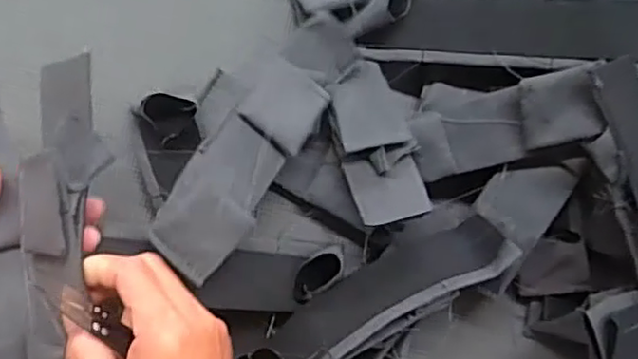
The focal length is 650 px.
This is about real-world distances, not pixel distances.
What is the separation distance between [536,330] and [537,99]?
167 mm

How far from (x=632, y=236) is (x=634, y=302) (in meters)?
0.04

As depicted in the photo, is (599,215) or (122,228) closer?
(122,228)

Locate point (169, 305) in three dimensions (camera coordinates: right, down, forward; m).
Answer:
(-0.069, 0.058, 0.287)

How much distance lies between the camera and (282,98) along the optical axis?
0.40 meters

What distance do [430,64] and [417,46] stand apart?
0.02 m

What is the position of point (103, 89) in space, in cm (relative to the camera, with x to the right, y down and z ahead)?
(-14.8, -6.1, 42.6)

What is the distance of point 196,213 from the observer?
1.178 feet

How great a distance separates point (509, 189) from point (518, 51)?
90mm

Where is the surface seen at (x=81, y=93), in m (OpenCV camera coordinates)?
(-0.125, -0.045, 0.326)

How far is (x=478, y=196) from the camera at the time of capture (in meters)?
0.46

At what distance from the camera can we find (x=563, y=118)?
1.393 ft

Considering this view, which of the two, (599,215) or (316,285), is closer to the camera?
(316,285)

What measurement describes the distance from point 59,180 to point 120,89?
0.14 m

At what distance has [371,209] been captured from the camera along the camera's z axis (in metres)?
0.41

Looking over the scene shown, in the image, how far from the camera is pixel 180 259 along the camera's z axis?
35.7 cm

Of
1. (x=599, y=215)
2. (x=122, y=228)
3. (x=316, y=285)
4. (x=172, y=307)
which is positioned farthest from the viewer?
(x=599, y=215)

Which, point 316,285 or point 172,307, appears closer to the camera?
point 172,307

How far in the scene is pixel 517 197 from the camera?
0.45 meters

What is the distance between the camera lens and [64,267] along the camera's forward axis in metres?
0.31

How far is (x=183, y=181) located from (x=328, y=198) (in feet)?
0.38

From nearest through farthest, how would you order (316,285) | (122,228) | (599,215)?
(122,228) → (316,285) → (599,215)

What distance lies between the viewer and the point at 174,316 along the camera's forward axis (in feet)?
0.93
